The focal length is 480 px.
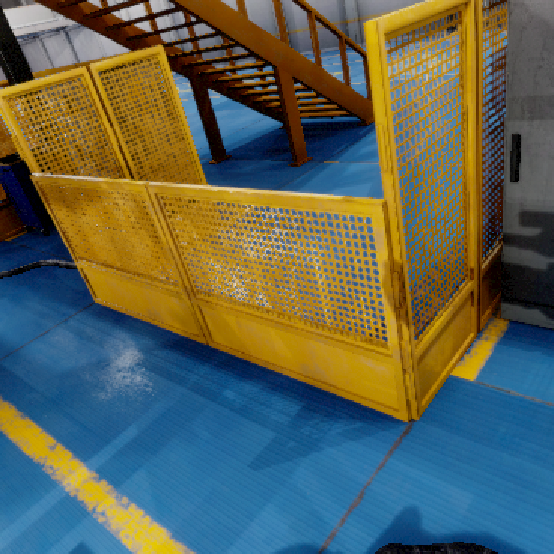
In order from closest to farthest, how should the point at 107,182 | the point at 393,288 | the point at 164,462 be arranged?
1. the point at 393,288
2. the point at 164,462
3. the point at 107,182

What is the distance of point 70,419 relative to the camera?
3.86m

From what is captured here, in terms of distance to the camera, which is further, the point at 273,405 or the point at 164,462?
the point at 273,405

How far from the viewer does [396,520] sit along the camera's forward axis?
8.02 ft

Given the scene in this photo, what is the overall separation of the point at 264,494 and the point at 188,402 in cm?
113

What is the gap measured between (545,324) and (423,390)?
117 cm

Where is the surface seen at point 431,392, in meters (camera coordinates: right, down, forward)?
(1.03, 0.78, 3.10)

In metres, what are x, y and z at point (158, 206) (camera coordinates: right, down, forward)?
(-0.86, -0.50, 3.65)

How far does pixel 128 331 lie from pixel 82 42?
121ft

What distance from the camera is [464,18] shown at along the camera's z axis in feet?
8.41

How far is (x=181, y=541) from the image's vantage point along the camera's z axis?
265 centimetres

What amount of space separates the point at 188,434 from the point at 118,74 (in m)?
4.03

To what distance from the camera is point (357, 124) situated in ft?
32.8

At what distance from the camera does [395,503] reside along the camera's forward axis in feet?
8.30

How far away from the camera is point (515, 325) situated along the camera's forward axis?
356cm

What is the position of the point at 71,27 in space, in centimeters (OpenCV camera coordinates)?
(-1388, -1676, 3505)

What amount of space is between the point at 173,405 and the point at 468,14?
3.17 m

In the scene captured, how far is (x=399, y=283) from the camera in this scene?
98.8 inches

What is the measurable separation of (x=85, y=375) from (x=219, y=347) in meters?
1.26

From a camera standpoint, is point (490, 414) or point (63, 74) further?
point (63, 74)

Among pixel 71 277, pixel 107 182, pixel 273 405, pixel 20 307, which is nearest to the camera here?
pixel 273 405

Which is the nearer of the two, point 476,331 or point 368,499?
point 368,499

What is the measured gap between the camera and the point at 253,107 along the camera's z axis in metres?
10.4
